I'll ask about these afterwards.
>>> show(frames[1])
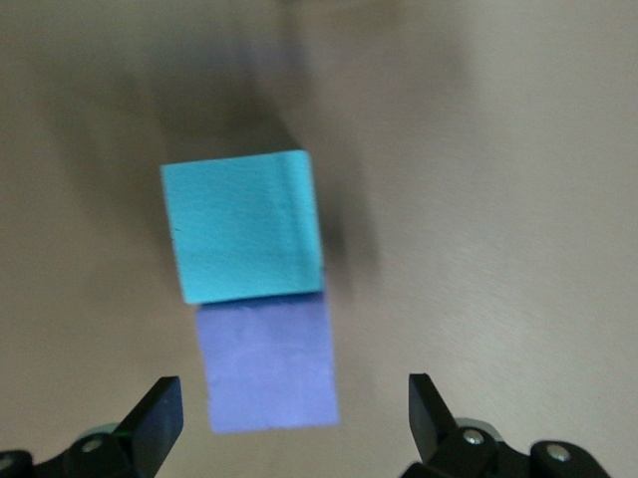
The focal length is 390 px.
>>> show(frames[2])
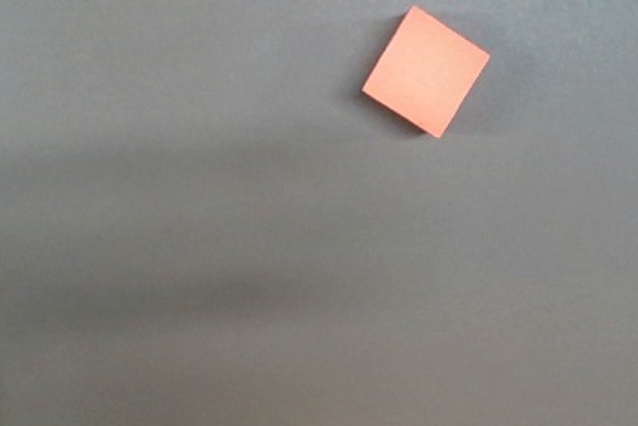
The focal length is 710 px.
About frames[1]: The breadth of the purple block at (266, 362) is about 0.059 m.
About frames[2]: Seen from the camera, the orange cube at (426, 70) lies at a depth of 0.453 m.
